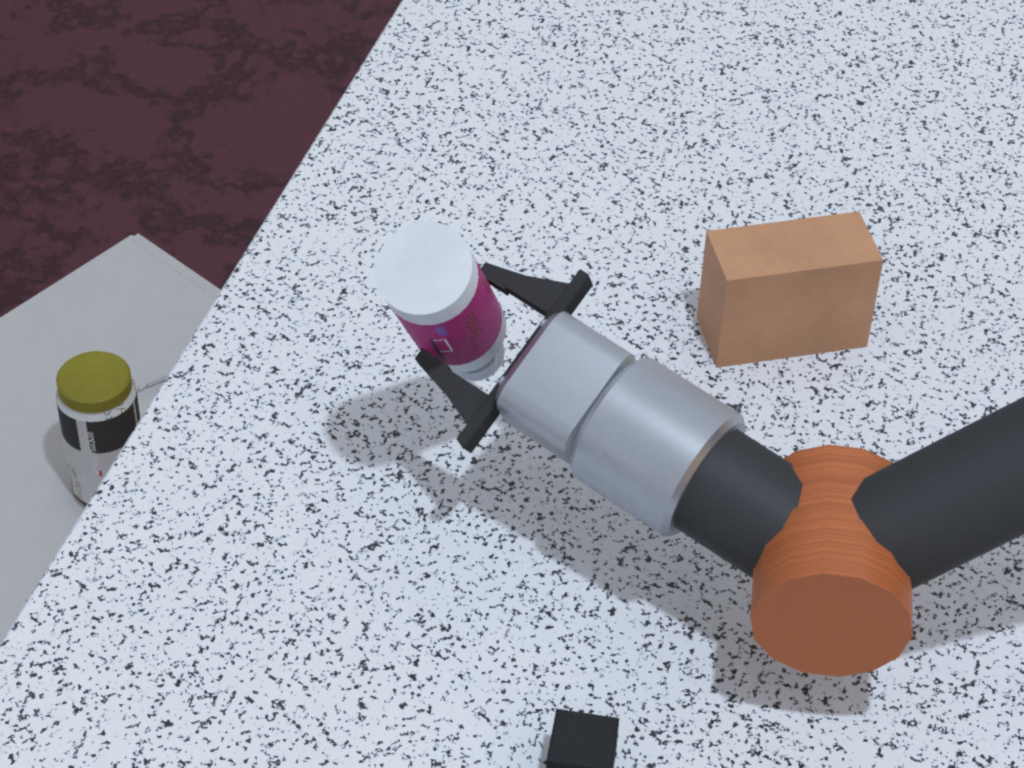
Checking the block at 788,288 against the spot at pixel 662,523, the farther from the camera turns out to be the block at 788,288.
As far as I can tell, the bottle at 443,298 is 1018 mm from the camera.
From the viewpoint of this photo, the spot at pixel 688,510 is 1015 mm away.
In camera coordinates, the spot at pixel 109,246 has a depth of 2678 mm.
The spot at pixel 765,51 sits 1414 mm from the camera.
Seen from the camera, the spot at pixel 657,377 lies at a depth of 1030 mm.
